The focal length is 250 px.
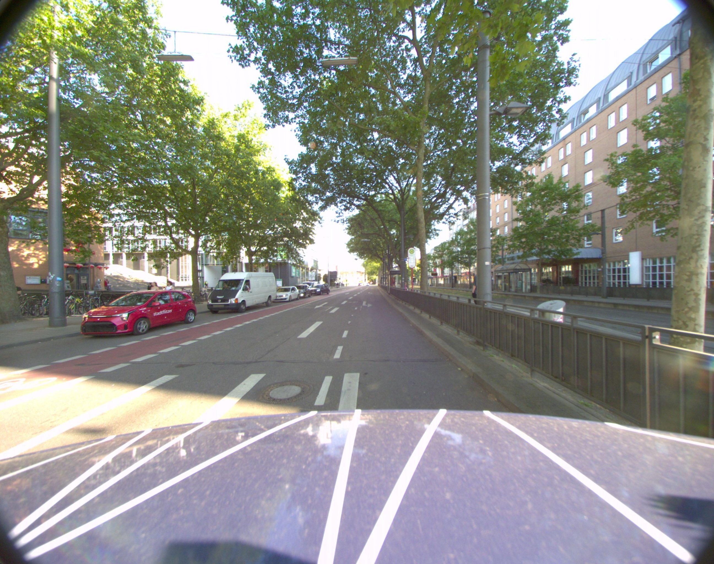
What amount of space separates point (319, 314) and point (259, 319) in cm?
307

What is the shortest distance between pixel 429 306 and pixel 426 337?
234 centimetres

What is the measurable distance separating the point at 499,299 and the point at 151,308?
24806 millimetres

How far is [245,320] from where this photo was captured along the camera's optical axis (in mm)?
12004

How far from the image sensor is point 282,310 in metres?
16.1

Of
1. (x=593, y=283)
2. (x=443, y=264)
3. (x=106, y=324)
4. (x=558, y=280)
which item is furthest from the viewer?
(x=443, y=264)

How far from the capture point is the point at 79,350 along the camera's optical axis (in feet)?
23.4

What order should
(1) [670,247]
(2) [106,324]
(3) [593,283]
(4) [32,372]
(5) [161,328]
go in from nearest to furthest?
(4) [32,372], (2) [106,324], (5) [161,328], (1) [670,247], (3) [593,283]

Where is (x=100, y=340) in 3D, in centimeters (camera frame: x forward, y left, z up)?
(824, 848, -183)

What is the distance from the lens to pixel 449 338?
664 centimetres

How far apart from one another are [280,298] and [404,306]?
12.8 m

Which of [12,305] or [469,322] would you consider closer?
[469,322]

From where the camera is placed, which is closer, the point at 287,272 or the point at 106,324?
the point at 106,324

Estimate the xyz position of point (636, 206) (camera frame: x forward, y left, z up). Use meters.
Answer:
(13.02, -14.42, 4.05)

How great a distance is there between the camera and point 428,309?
30.3ft

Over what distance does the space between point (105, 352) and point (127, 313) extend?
1.68 metres

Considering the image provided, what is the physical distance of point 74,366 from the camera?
18.3ft

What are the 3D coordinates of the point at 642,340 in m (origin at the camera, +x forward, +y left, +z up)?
(7.14, -8.09, -1.58)

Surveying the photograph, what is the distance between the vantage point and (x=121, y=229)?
19.5m

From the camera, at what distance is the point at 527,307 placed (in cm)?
1606

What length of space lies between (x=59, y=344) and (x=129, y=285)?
48723mm

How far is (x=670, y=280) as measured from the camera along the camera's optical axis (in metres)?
24.5

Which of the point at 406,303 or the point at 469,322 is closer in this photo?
the point at 469,322
